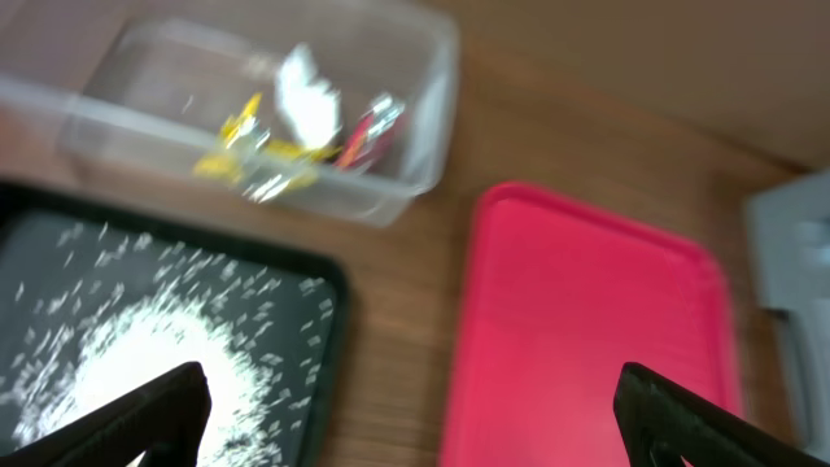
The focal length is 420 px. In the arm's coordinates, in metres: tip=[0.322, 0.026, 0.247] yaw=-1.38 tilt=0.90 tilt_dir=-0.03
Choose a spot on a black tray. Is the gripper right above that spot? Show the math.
Black tray: at (35, 212)
Going straight down, the gripper lands at: (324, 407)
Error right in the image ≈ -0.226 m
Error up in the image ≈ 0.130 m
Image right, in the arm's axes = (cos(yaw), sin(yaw)) = (cos(-1.38), sin(-1.38)) = (0.190, -0.982)
Image up, in the arm's axes = (-sin(yaw), cos(yaw)) = (0.982, 0.190)
Move = error right × image right + error up × image up = -0.226 × (0.190, -0.982) + 0.130 × (0.982, 0.190) = (0.085, 0.247) m
New position = tip + move = (0.322, 0.026) + (0.085, 0.247) = (0.407, 0.273) m
Length of the move = √(0.085² + 0.247²) = 0.261 m
Lined up (within 0.02 m)? 0.261 ≥ 0.02, so no
